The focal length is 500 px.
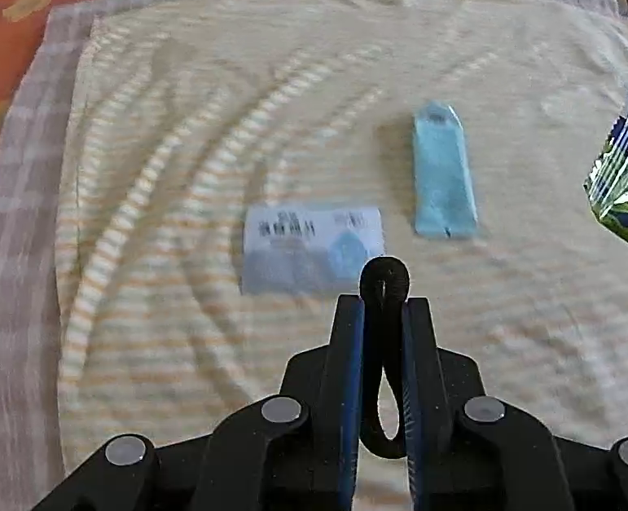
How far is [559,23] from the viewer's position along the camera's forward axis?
434mm

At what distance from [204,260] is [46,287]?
9.7cm

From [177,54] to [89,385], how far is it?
0.881 ft

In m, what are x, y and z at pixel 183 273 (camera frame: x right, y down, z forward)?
(-0.070, 0.011, 0.265)

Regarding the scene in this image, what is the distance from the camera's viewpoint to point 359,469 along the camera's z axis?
0.211 metres

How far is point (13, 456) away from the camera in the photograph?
20.8 cm

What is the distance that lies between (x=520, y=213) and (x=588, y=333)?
0.088m

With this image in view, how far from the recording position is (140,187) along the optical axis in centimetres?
29.3

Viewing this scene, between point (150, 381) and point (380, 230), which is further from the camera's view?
point (380, 230)

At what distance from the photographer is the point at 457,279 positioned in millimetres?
266

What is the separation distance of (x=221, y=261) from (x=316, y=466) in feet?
0.669

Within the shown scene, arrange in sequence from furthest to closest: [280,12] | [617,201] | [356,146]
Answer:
[280,12], [356,146], [617,201]

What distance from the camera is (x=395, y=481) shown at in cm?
20.8

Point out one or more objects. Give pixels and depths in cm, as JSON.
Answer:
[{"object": "bed", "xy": [541, 355], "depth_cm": 24.1}, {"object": "white wipe packet", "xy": [314, 247], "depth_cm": 27.1}]

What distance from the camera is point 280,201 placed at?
29.2 centimetres

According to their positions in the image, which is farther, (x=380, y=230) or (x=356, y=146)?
(x=356, y=146)

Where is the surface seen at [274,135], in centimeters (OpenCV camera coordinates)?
(-2.7, -7.8, 32.2)

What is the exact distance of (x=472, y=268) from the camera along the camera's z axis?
27.0cm
